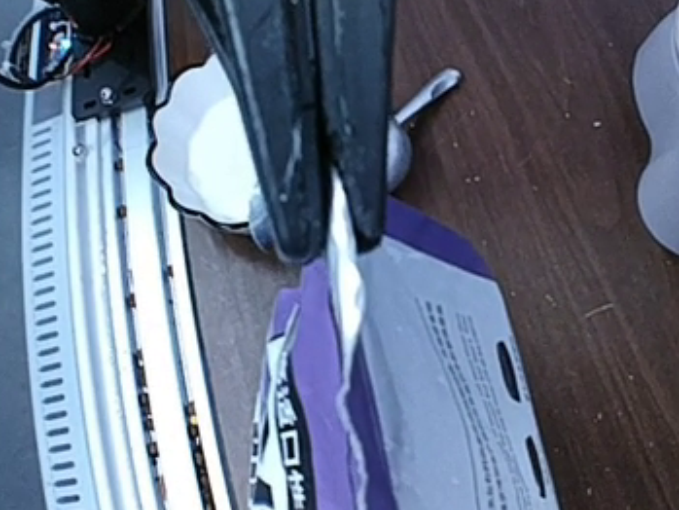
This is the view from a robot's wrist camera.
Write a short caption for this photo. A black gripper holds the edge of a purple and grey bag above a dark wooden table.
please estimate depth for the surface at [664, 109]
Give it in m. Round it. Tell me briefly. 0.39 m from the camera.
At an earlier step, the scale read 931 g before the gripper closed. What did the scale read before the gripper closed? The scale read 931 g before the gripper closed.
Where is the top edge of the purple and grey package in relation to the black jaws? Between the jaws
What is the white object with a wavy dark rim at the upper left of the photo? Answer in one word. Bowl
